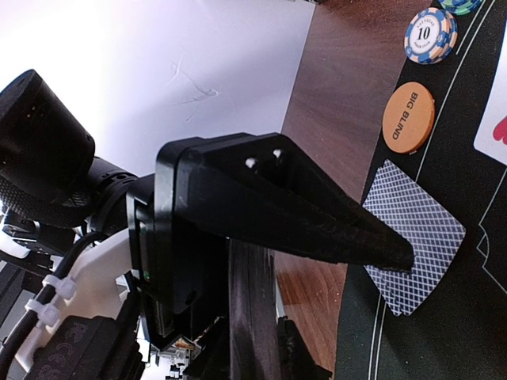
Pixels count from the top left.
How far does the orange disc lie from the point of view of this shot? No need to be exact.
6 in
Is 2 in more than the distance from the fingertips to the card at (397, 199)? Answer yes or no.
no
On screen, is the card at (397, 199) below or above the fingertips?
above
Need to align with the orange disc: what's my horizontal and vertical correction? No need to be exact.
4 in to the right, 3 in up
